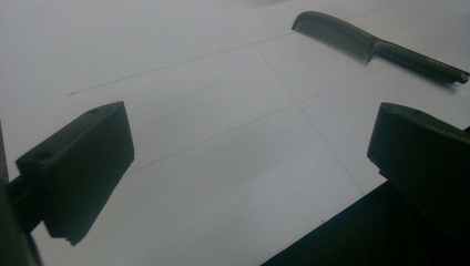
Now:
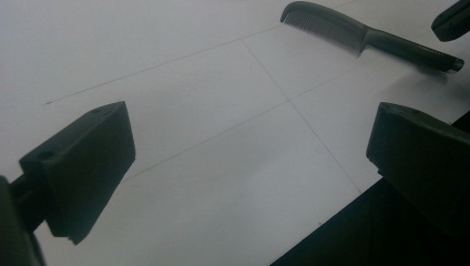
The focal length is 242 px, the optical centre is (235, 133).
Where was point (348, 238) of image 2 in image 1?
[350, 237]
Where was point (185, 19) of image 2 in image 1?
[202, 23]
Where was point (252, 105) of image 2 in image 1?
[261, 106]
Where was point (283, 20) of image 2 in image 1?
[294, 28]
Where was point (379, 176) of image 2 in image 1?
[383, 179]
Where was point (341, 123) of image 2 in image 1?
[347, 127]
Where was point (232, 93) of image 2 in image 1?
[243, 94]
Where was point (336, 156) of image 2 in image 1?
[341, 158]
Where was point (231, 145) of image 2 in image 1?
[239, 142]
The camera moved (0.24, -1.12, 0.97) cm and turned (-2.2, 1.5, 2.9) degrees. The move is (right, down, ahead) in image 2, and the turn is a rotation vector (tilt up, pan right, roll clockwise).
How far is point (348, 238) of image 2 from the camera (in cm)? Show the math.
In image 1: (350, 237)
Lens distortion: small
With the camera's turn undone = (350, 237) rotated by (2.2, -1.5, -2.9) degrees = (345, 219)
Parallax in y = 219 - 238 = -19 px
Pixels from centre = 219 - 133 = 86 px
Depth = (focal length * move down - pixels from centre * move ahead) / parallax = (242 * (-1.12) - 86 * 0.97) / (-19) = (-271.04 - 83.42) / (-19) = -354.46 / (-19) = 18.7 cm
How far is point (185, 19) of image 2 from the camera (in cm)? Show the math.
In image 1: (202, 23)
Lens distortion: small
With the camera's turn undone = (202, 23) rotated by (2.2, -1.5, -2.9) degrees = (189, 13)
Parallax in y = 13 - 19 = -6 px, too small to triangulate
Depth: about 27.1 cm
